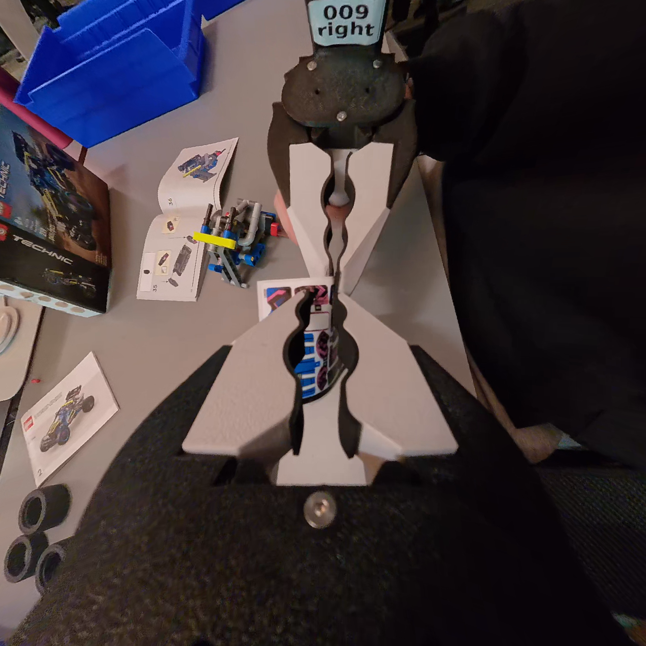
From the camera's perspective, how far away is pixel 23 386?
1.282 feet

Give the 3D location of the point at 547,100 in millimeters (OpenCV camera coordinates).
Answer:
(162, -161, 196)

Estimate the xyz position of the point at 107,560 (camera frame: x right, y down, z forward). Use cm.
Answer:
(-3.7, 4.0, 4.6)

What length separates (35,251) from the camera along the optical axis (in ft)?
1.04

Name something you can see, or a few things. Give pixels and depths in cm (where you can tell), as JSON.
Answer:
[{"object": "grey table", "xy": [157, 342], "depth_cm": 34.2}, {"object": "sticker sheet", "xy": [276, 297]}, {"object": "half-built model", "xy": [238, 238], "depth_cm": 29.7}, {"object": "small leaflet", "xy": [66, 412], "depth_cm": 34.8}, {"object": "toy box", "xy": [45, 227], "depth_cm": 33.8}, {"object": "open booklet", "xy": [181, 227], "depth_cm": 36.6}]

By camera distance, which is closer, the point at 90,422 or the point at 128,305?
the point at 90,422

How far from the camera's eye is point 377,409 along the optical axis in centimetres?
7.4

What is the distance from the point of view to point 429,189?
1.039ft

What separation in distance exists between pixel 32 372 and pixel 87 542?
0.51 metres

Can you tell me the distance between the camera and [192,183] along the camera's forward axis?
384mm

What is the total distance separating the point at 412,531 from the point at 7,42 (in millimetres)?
5913

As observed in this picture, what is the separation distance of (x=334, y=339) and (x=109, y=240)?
452mm

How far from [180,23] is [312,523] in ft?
2.65

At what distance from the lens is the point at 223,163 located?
15.46 inches

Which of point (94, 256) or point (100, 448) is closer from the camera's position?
point (100, 448)

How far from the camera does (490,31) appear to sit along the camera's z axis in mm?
209

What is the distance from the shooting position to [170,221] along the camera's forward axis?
380mm

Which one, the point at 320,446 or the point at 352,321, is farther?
the point at 320,446
